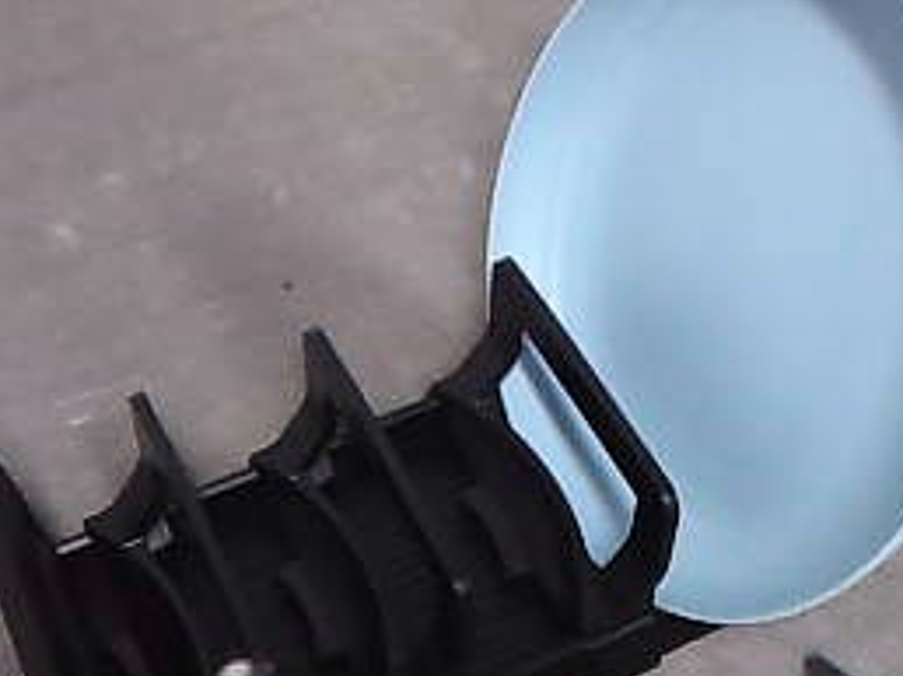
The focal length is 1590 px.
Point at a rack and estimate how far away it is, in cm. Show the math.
Position in the image: (428, 541)
Edge pixels: (21, 670), (650, 453)
Apparent size = sqrt((650 - 21)**2 + (670 - 453)**2) = 665 px
Physical size ~ 17.5 cm
Distance = focal length * physical size / apparent size = 1590 * 17.5 / 665 = 41.8 cm
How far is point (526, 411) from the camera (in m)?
0.521
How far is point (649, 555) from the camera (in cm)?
46.1
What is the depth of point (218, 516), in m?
0.502
